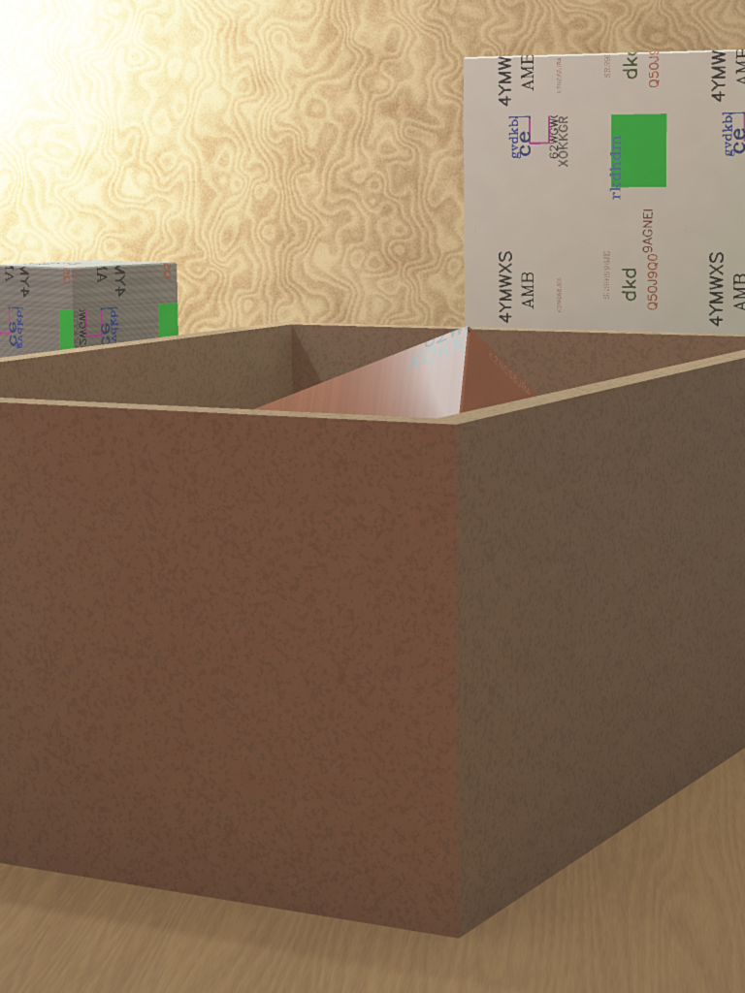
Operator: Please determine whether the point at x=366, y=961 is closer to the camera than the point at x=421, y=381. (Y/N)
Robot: Y
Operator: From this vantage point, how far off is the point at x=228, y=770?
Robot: 0.802 metres
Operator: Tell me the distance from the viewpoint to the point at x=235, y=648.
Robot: 0.794 metres
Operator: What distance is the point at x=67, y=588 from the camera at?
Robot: 0.824 metres
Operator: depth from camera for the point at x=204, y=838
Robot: 0.810 metres
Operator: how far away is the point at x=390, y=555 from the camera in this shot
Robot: 0.760 metres
